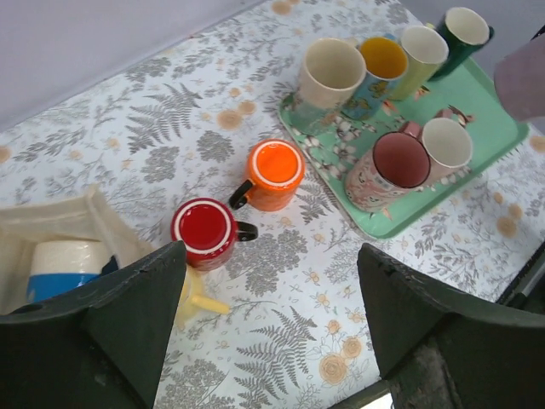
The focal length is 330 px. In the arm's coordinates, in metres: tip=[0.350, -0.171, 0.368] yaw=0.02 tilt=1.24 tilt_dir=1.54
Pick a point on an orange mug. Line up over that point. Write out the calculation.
Orange mug: at (275, 164)
Spot straight below the gripper: (233, 308)
Gap right in the picture ≈ 0.045 m
Gap up in the picture ≈ 0.189 m
Picture right, in the arm's axes = (cos(yaw), sin(yaw)) = (cos(0.02), sin(0.02)) = (1.000, 0.020)
Picture up, in the arm's axes = (-sin(yaw), cos(yaw)) = (-0.020, 1.000)
Move = gap right * picture right + gap up * picture up = 0.045 * (1.000, 0.020) + 0.189 * (-0.020, 1.000) = (0.041, 0.190) m
Target = tip + move = (0.350, -0.171) + (0.041, 0.190) = (0.391, 0.019) m
Length of the move = sqrt(0.041^2 + 0.190^2) = 0.194 m
Lined up already (within 0.02 m)? 0.194 >= 0.02, so no
